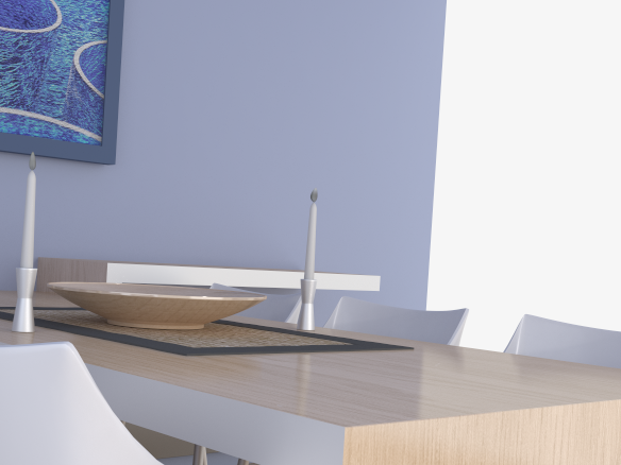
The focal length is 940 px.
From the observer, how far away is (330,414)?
1.06 m

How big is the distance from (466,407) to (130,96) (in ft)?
8.55

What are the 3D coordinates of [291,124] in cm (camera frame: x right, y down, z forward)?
(-8, -47, 412)

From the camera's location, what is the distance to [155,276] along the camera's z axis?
121 inches

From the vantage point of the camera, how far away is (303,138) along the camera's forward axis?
4175 mm

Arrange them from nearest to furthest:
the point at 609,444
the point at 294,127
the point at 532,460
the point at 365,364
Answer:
the point at 532,460
the point at 609,444
the point at 365,364
the point at 294,127

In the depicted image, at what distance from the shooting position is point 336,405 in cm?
113

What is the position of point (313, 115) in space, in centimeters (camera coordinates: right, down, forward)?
(1, -52, 421)

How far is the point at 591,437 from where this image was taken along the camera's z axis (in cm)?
133

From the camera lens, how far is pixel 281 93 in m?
4.08

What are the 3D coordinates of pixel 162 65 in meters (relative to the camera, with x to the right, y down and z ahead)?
(-0.57, -0.65, 3.64)

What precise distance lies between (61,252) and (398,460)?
2.51 metres

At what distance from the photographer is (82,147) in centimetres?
331

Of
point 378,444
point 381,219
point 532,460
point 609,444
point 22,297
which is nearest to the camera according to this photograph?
point 378,444

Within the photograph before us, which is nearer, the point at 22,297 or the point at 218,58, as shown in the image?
the point at 22,297

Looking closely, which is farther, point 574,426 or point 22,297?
point 22,297

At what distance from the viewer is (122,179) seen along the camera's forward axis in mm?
3520

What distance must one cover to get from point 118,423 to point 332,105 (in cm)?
342

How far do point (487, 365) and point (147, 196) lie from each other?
2128 mm

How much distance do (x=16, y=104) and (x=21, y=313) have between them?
1.56 m

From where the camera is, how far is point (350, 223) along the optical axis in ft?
14.4

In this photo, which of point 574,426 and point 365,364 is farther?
point 365,364

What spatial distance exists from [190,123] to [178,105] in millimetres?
92
